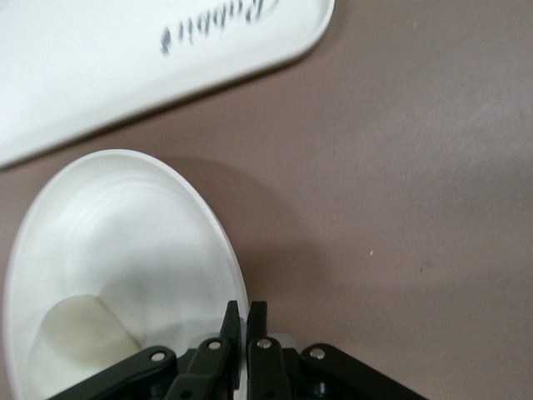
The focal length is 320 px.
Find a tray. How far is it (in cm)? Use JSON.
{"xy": [100, 75], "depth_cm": 22.0}
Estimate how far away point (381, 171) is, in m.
0.188
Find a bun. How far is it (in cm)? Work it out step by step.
Location: (84, 342)
Endpoints: (29, 362), (116, 318)
Span in pixels = √((116 - 29)² + (362 - 318)²) = 97 px
Physical span ≈ 5.3 cm
Distance = focal length · physical span / span in pixels = 320 · 5.3 / 97 = 17.5 cm
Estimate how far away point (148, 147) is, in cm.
21.8
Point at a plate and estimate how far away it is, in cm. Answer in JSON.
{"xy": [125, 242], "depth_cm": 18.7}
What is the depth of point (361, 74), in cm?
19.0
